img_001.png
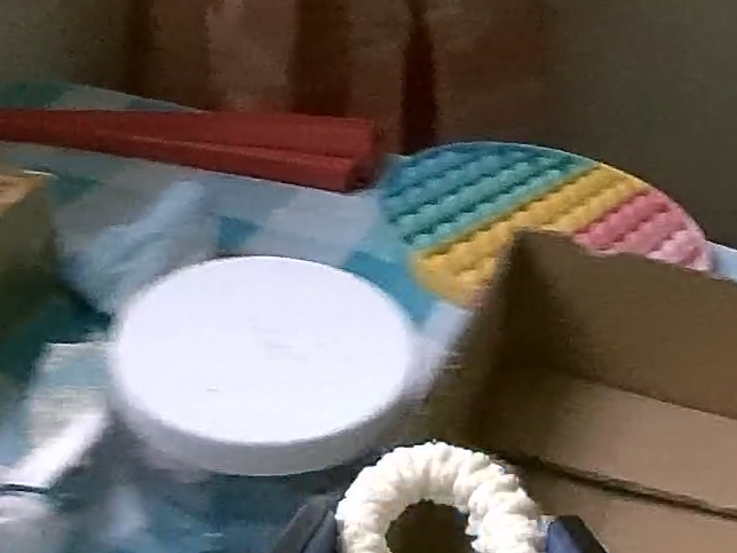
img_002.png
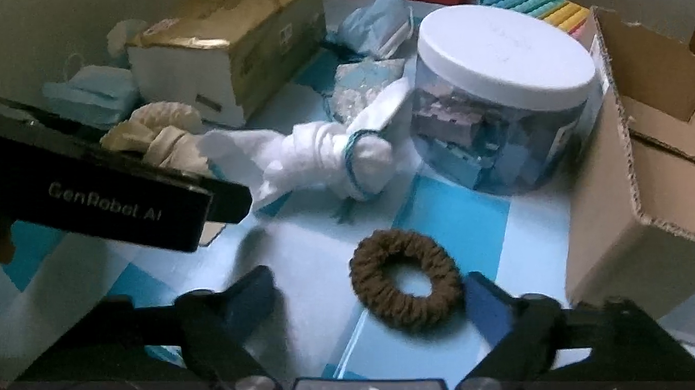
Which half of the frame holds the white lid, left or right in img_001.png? left
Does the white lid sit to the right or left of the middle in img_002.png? right
